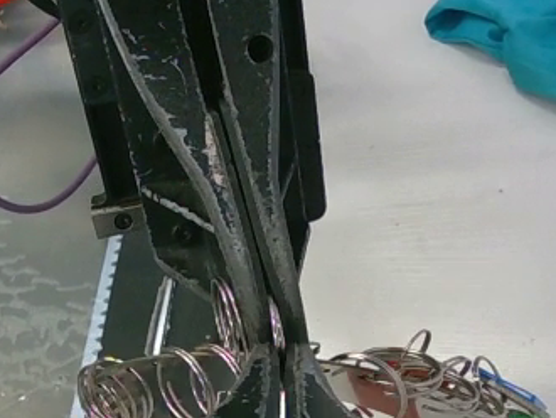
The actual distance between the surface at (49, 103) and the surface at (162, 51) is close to 53 cm.
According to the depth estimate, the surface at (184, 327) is 50 cm from the camera.
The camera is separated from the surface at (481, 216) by 48 cm.
